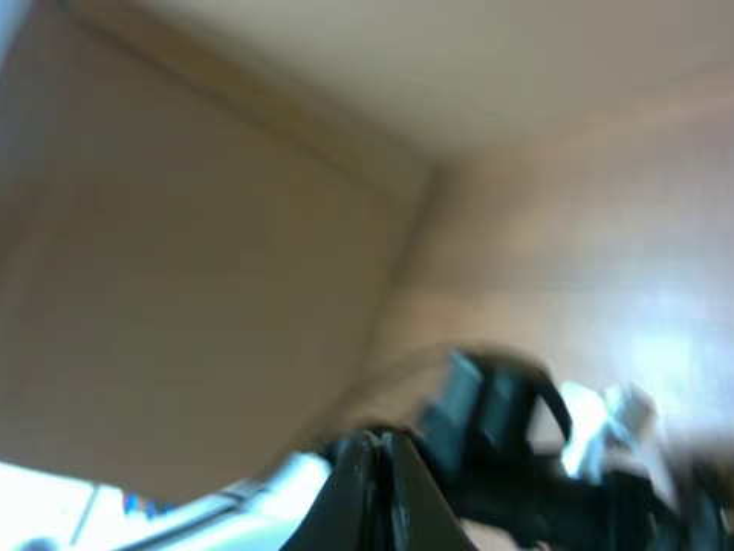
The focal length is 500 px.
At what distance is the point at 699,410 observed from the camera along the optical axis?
16.39 inches

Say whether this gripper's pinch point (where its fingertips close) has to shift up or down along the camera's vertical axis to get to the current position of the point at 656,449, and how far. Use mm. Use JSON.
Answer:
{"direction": "down", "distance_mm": 121}

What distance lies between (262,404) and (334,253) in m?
0.307

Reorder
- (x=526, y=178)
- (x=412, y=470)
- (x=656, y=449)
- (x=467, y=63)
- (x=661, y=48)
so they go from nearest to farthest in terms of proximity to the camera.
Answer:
(x=412, y=470) → (x=656, y=449) → (x=661, y=48) → (x=467, y=63) → (x=526, y=178)

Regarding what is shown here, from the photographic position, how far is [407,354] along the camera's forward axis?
87.7cm

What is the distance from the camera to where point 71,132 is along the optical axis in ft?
2.569

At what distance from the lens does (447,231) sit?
0.933 meters

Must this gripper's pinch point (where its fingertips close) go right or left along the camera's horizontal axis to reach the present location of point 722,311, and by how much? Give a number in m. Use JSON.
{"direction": "right", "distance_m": 0.318}

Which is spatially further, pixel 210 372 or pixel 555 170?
pixel 210 372

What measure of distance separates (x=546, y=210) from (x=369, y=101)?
0.371m

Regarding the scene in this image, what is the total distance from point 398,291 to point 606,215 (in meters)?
0.476

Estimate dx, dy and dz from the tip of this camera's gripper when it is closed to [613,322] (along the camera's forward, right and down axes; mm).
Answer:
(433, 266, 16)

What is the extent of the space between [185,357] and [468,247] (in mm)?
518

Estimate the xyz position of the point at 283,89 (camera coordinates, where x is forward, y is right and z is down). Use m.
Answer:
(0.889, -0.148, -0.332)

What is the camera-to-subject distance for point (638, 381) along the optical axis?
476 millimetres

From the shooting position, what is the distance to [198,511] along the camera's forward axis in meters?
0.317

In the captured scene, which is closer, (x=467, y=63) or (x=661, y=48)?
(x=661, y=48)

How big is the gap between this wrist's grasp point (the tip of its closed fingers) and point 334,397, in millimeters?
890

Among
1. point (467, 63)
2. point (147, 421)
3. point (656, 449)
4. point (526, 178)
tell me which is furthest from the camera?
point (147, 421)

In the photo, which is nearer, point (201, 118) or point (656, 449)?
point (656, 449)

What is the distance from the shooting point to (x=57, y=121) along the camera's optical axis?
0.775 metres

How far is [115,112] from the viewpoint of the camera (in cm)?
80.3

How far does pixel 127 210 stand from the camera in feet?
2.678

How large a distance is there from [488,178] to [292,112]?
14.70 inches

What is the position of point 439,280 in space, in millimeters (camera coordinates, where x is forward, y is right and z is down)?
(883, 131, 10)

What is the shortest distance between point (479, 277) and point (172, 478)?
61.6 cm

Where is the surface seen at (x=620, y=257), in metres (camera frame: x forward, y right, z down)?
(0.558, 0.291, -0.020)
